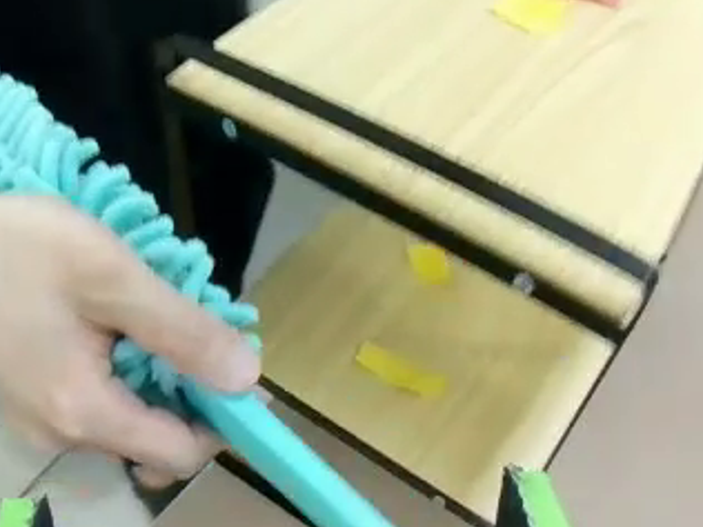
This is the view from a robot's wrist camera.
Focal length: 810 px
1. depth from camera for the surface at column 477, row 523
39.7 centimetres
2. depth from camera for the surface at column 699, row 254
74.1 centimetres
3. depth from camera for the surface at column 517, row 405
43.6 centimetres
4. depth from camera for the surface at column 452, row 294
48.3 centimetres
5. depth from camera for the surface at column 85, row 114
64.5 centimetres
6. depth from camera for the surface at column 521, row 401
43.7 centimetres
